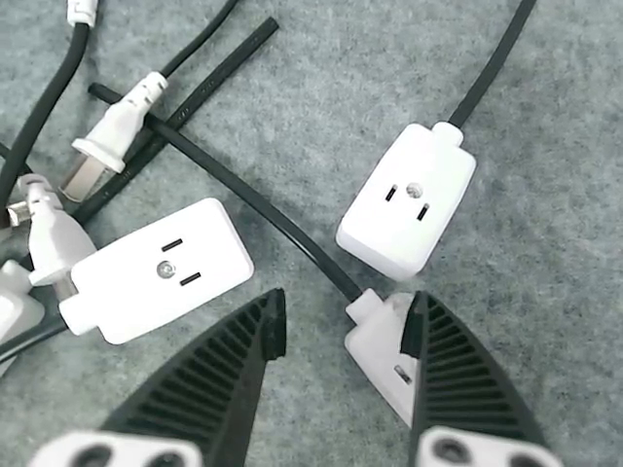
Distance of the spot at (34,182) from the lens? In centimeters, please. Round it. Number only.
15
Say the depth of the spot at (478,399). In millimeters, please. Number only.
89
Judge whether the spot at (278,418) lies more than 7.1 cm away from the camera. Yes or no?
Yes
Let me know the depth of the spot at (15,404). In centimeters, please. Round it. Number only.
15
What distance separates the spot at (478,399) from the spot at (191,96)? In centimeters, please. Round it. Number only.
14
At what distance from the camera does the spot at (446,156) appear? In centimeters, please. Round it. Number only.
15
